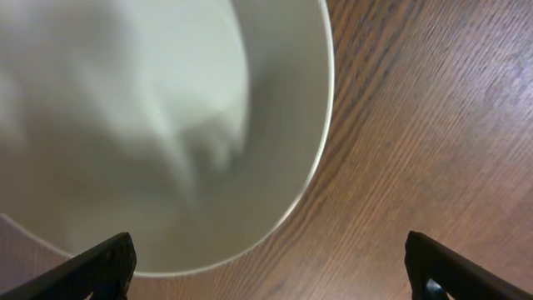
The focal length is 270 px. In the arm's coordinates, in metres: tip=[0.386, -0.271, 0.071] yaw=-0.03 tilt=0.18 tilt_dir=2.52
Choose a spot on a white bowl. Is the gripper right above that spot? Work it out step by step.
White bowl: pixel (254, 52)
Spot straight below the gripper: (282, 167)
Gap right in the picture ~ -0.017 m
Gap up in the picture ~ 0.066 m
Picture right, in the arm's axes = (cos(yaw), sin(yaw)) = (cos(-0.03), sin(-0.03)) = (1.000, -0.030)
Picture up, in the arm's axes = (-sin(yaw), cos(yaw)) = (0.030, 1.000)
Move = gap right * picture right + gap up * picture up = -0.017 * (1.000, -0.030) + 0.066 * (0.030, 1.000) = (-0.015, 0.067) m
New position = tip + move = (0.386, -0.271) + (-0.015, 0.067) = (0.371, -0.204) m
Distance to move = sqrt((-0.015)**2 + 0.067**2) = 0.069 m
Lined up (within 0.02 m)? 0.069 >= 0.02, so no
